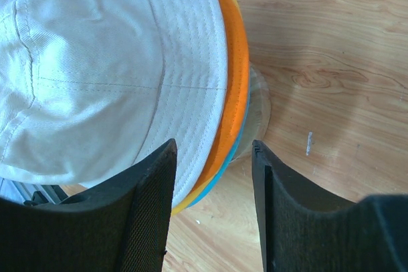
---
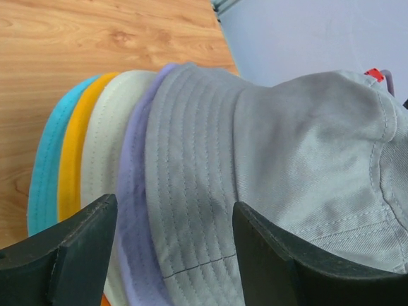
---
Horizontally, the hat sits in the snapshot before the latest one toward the left.
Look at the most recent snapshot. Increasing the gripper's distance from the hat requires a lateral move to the left.
